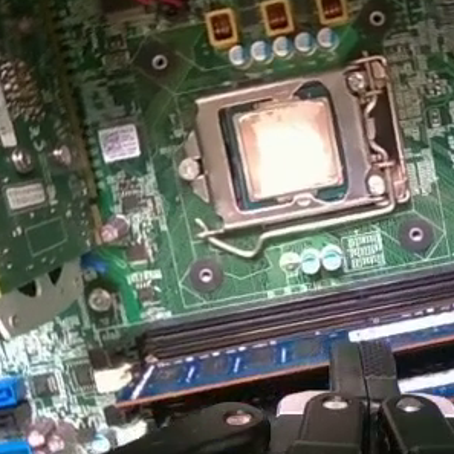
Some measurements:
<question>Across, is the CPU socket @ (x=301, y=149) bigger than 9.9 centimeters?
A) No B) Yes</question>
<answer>A</answer>
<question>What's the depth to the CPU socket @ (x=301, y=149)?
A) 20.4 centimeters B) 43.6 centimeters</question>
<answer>A</answer>
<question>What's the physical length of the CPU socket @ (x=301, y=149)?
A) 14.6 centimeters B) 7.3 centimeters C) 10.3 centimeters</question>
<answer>B</answer>
